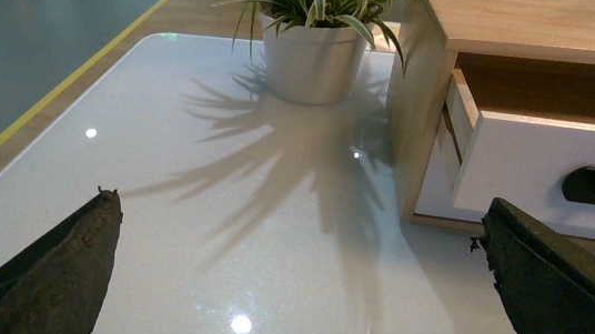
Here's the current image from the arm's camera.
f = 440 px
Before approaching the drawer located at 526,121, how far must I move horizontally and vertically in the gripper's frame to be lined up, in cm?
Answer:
Right 16.0 cm / down 7.2 cm.
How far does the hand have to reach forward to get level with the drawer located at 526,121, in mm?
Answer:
160 mm.
